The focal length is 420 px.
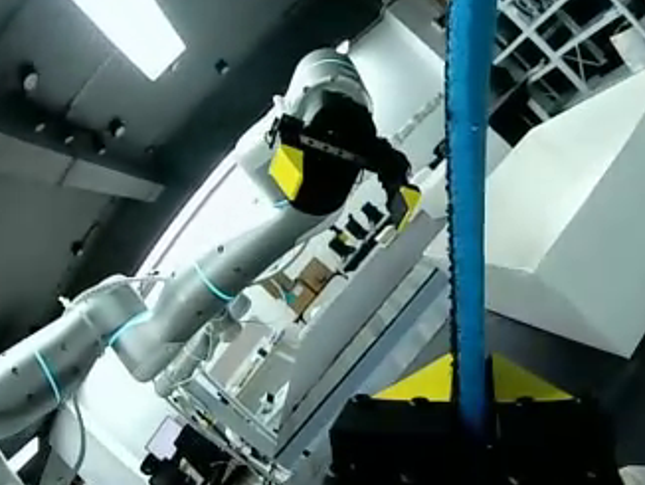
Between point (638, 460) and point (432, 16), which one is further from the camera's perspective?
point (432, 16)

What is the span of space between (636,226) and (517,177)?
24.7 cm

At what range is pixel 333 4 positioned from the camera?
4648 millimetres

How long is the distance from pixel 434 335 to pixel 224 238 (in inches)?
17.04

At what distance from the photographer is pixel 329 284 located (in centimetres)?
450.6

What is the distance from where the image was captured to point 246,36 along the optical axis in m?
4.382

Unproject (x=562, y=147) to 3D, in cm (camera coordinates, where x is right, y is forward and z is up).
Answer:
(28.4, 42.8, 11.5)

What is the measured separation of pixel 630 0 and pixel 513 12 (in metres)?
1.285

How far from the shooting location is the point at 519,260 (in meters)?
0.321

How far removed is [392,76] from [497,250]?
189.05 inches

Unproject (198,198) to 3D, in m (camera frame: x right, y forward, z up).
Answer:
(-1.483, 4.743, 0.462)

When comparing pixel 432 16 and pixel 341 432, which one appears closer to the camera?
pixel 341 432

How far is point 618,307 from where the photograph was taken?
0.946 ft

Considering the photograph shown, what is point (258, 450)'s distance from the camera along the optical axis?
200.0 centimetres

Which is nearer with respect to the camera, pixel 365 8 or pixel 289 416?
pixel 289 416

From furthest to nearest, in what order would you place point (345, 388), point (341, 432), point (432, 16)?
point (432, 16) → point (345, 388) → point (341, 432)

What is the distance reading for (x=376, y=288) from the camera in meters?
1.674

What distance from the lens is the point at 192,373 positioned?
5.958 ft

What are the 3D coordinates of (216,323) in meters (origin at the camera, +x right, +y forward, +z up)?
(-0.450, 1.657, -0.326)

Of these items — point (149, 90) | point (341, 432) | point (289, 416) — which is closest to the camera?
point (341, 432)

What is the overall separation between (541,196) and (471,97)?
0.371 m

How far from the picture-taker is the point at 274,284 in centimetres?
450.9

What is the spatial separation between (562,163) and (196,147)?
4908mm
